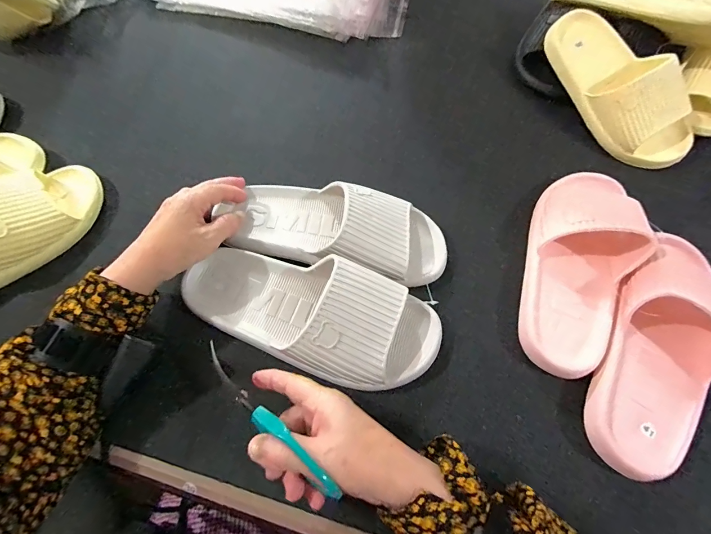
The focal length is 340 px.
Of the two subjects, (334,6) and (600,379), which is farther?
(334,6)

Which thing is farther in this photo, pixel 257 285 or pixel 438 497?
pixel 257 285

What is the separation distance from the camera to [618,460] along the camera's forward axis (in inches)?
11.79

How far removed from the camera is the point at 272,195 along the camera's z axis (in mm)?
414

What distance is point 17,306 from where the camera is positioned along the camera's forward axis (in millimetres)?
386

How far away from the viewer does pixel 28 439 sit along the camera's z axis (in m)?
0.271

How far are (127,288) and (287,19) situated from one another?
50.6 cm

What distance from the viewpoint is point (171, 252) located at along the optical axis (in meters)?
0.309

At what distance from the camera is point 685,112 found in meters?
0.442

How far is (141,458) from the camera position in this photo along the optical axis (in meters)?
0.312

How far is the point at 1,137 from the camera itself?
44.5 cm

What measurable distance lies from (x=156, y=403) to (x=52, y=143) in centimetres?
37.1

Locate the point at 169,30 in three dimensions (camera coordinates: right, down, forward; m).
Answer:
(-0.294, -0.373, 0.546)

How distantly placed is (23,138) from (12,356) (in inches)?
12.54

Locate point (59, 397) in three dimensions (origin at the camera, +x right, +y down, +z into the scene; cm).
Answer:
(-23.7, 10.5, 27.9)

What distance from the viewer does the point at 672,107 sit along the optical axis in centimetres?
44.0

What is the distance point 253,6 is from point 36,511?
69.1 centimetres

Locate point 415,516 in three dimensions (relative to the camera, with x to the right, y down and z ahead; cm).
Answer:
(4.1, 17.0, 23.5)

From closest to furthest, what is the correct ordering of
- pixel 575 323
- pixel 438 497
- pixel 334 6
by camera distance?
pixel 438 497, pixel 575 323, pixel 334 6

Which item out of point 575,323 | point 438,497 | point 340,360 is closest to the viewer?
point 438,497

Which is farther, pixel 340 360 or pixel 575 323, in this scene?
pixel 575 323

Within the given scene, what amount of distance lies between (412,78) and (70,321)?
0.531 meters

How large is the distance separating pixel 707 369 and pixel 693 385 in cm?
2.0
